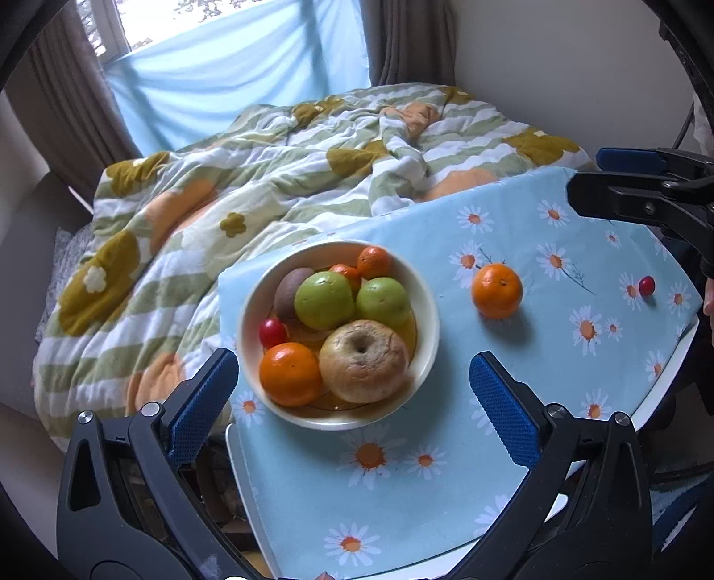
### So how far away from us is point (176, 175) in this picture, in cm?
65 cm

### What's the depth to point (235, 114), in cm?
116 cm

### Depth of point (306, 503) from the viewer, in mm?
189 mm

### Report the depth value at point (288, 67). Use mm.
1086 mm

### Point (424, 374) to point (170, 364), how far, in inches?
22 in

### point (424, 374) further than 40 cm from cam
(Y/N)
N

